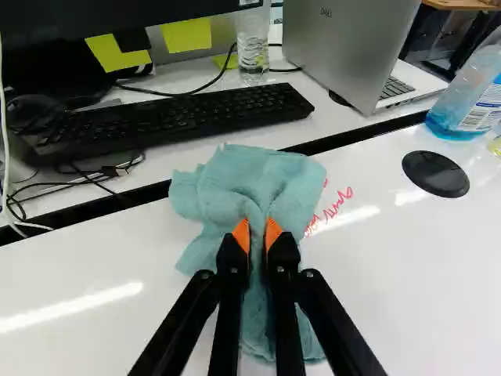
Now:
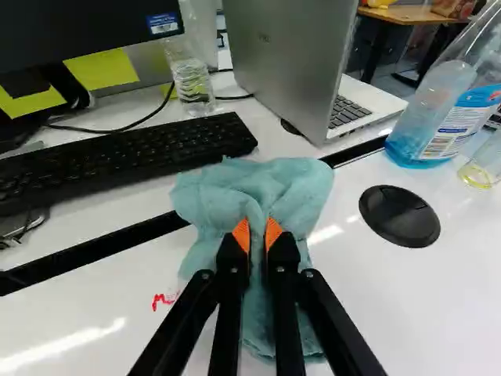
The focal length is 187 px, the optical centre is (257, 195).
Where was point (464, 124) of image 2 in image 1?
[499, 100]
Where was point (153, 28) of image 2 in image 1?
[240, 0]
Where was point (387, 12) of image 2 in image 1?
out of view
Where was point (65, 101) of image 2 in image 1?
[149, 62]
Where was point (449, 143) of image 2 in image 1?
[484, 117]
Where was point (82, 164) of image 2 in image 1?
[170, 116]
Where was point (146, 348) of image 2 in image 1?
on the gripper
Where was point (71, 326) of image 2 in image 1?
[183, 230]
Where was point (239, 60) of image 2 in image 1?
[291, 36]
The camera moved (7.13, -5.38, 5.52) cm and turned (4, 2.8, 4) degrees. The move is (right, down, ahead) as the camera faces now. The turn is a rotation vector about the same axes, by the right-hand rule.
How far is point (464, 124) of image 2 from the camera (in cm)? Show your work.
Match in image 1: (499, 100)
Lens distortion: too large to triangulate
Estimated depth ≈ 21.4 cm
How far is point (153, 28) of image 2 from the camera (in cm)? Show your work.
Match in image 1: (240, 0)
Lens distortion: small
With the camera's turn undone = (240, 0) rotated by (-4, -2.8, -4) degrees = (220, 26)
Shift in x = 220 - 153 = 67 px
Pixels from centre = 220 - 257 = -37 px
Depth = (focal length · move right - pixels from centre · move ahead) / shift = (187 · 7.13 - (-37) · 5.52) / 67 = (1333.31 - (-204.24)) / 67 = 1537.55 / 67 = 22.9 cm
